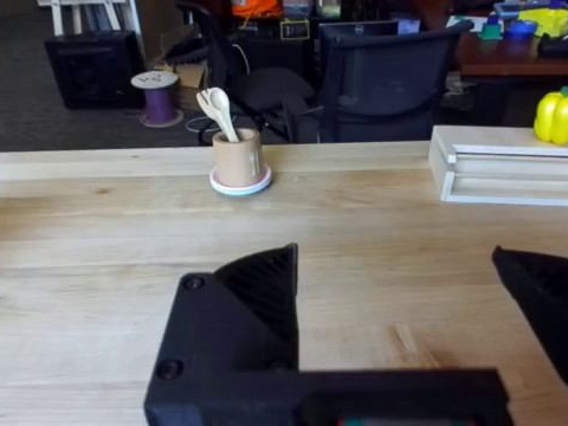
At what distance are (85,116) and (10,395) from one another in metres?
3.304

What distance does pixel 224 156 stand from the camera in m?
0.524

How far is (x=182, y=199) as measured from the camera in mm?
524

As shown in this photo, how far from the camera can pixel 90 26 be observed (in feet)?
12.089

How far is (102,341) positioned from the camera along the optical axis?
363mm

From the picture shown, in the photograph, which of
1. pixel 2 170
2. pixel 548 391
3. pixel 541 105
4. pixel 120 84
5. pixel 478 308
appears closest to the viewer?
pixel 548 391

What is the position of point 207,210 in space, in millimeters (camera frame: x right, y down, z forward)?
(-88, -3, 503)

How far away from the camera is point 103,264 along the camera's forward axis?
0.439 m

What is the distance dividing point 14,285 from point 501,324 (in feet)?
1.445

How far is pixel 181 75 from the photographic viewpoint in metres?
3.561

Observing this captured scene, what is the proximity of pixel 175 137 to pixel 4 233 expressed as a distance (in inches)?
98.59

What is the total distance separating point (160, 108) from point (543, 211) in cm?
300.7

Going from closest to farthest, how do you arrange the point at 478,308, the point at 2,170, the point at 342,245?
the point at 478,308, the point at 342,245, the point at 2,170

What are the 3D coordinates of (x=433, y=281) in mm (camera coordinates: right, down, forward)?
(138, 63, 392)

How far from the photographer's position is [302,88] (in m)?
1.999

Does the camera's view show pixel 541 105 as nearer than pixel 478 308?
No

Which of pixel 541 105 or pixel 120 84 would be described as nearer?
pixel 541 105

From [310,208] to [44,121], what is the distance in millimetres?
3301

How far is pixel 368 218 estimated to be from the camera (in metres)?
0.472

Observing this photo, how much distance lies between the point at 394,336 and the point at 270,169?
0.291 m

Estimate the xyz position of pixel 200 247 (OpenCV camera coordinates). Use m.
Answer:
(-0.086, 0.036, 0.450)

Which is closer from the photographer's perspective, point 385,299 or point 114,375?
point 114,375

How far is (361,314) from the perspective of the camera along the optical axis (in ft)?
1.209
